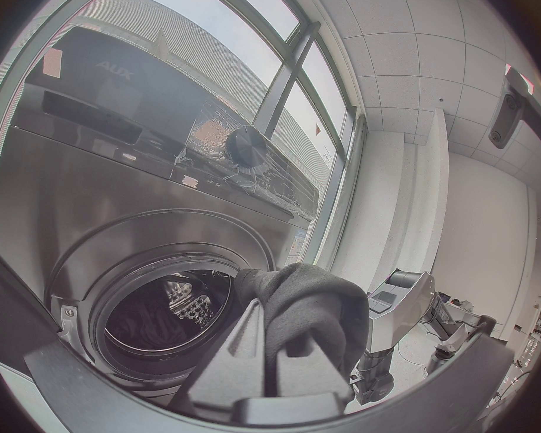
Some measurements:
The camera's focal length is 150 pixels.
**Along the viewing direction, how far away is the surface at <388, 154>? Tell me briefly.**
About 83.7 inches from the camera.

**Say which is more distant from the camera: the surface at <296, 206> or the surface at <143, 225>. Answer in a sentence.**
The surface at <296, 206> sits farther back.

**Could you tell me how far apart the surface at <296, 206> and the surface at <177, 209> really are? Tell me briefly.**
Best guess: 9.2 inches.

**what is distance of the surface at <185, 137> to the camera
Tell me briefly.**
Around 5.3 inches.

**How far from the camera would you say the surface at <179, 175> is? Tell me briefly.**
About 5.8 inches from the camera.

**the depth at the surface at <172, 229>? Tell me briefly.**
Roughly 6.4 inches.

